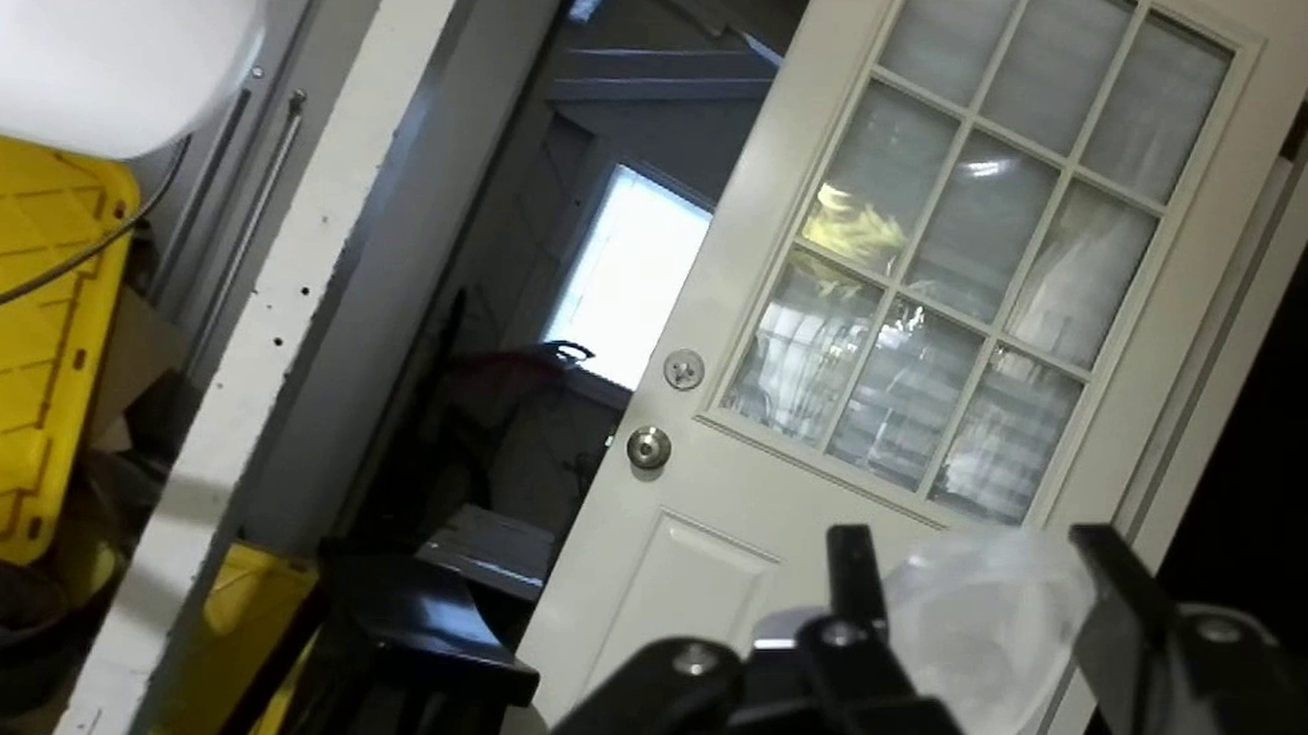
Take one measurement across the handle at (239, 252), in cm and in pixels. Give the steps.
Real size ~ 62.7 cm
Endpoints: (197, 361), (303, 93)
Size in pixels = sqrt((303 - 197)**2 + (361 - 93)**2) = 288 px
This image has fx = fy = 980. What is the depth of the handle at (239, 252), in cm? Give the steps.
Depth = focal length * real size / size in pixels = 980 * 62.7 / 288 = 213.4 cm
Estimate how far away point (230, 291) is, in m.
2.11
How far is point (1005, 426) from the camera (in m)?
1.59
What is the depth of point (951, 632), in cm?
18.2
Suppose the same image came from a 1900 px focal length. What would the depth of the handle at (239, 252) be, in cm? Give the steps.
Depth = focal length * real size / size in pixels = 1900 * 62.7 / 288 = 413.6 cm
